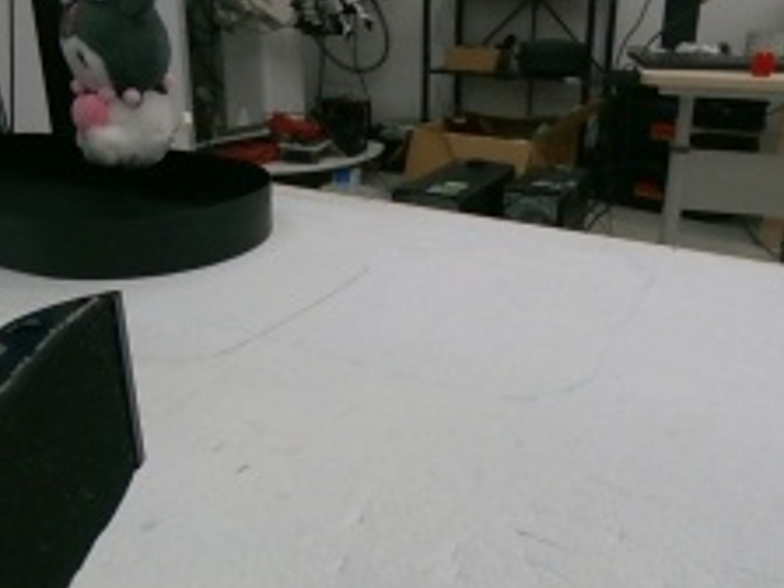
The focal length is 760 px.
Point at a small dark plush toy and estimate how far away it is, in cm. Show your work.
Position in the image: (113, 36)
Endpoints: (67, 62), (168, 51)
Size in pixels = √((168 − 67)² + (62 − 51)²) = 102 px
Physical size ≈ 5.5 cm
Depth = focal length × physical size / size in pixels = 760 × 5.5 / 102 = 41.0 cm
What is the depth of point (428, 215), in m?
0.48
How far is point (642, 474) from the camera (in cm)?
22.6
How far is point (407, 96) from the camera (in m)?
3.46
